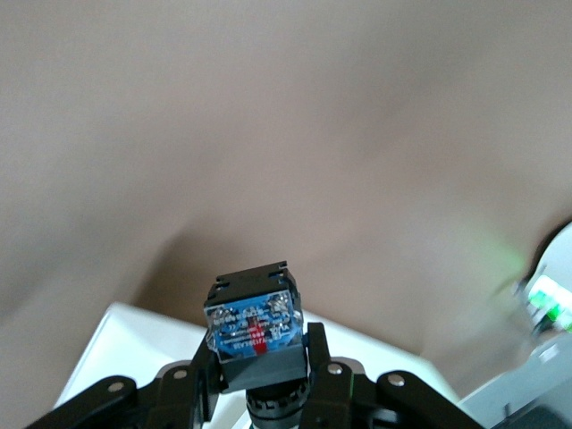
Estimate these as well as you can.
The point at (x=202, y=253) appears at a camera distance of 38.4 cm.
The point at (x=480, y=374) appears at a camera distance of 64.0 cm.
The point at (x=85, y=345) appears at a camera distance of 40.0 cm.
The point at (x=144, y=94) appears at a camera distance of 30.1 cm.
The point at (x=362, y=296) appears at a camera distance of 47.2 cm.
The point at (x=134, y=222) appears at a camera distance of 34.9 cm.
